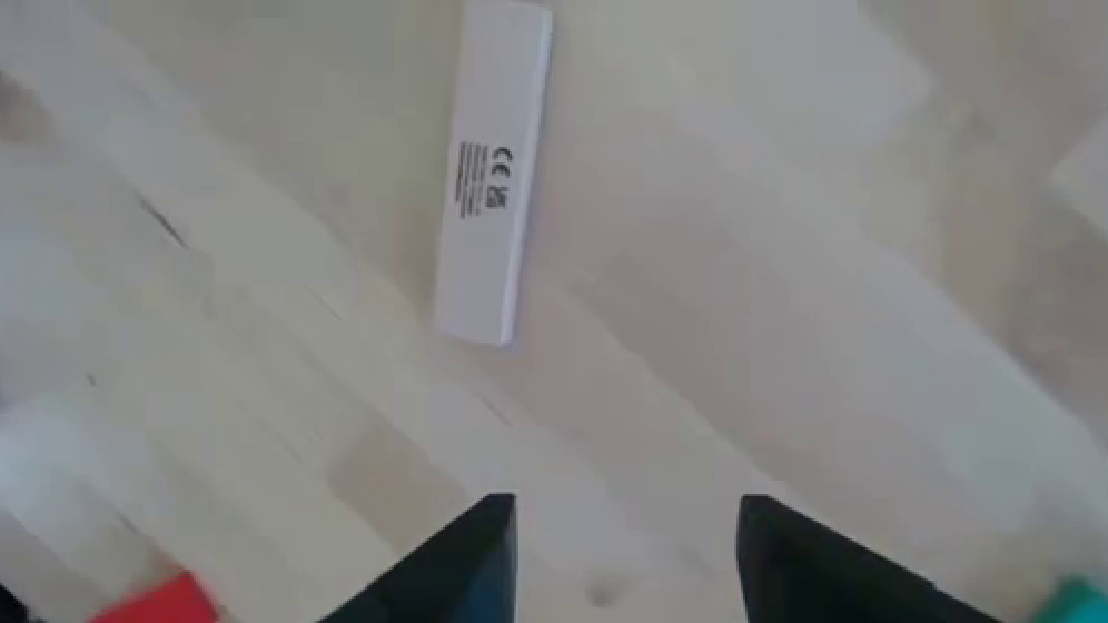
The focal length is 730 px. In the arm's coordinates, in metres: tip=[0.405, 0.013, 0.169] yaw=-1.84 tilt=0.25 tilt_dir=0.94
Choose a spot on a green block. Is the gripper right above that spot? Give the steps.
Green block: pixel (1084, 621)
Going straight down, the gripper lands at: (707, 324)
Gap right in the image ≈ 0.147 m
Gap up in the image ≈ -0.105 m
Image right, in the arm's axes = (cos(yaw), sin(yaw)) = (cos(-1.84), sin(-1.84)) = (-0.266, -0.964)
Image up, in the arm's axes = (-sin(yaw), cos(yaw)) = (0.964, -0.266)
Move = gap right × image right + gap up × image up = 0.147 × (-0.266, -0.964) + (-0.105) × (0.964, -0.266) = (-0.140, -0.114) m
Goal = tip + move = (0.405, 0.013) + (-0.140, -0.114) = (0.265, -0.101) m
Distance to move = √((-0.140)² + (-0.114)²) = 0.181 m
Lined up (within 0.02 m)? 0.181 ≥ 0.02, so no
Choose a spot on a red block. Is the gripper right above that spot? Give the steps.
Red block: pixel (167, 615)
Going straight down, the gripper lands at: (707, 324)
Gap right in the image ≈ -0.253 m
Gap up in the image ≈ -0.153 m
Image right, in the arm's axes = (cos(yaw), sin(yaw)) = (cos(-1.84), sin(-1.84)) = (-0.266, -0.964)
Image up, in the arm's axes = (-sin(yaw), cos(yaw)) = (0.964, -0.266)
Move = gap right × image right + gap up × image up = -0.253 × (-0.266, -0.964) + (-0.153) × (0.964, -0.266) = (-0.080, 0.285) m
Goal = tip + move = (0.405, 0.013) + (-0.080, 0.285) = (0.325, 0.298) m
Distance to move = √((-0.080)² + 0.285²) = 0.296 m
Lined up (within 0.02 m)? 0.296 ≥ 0.02, so no
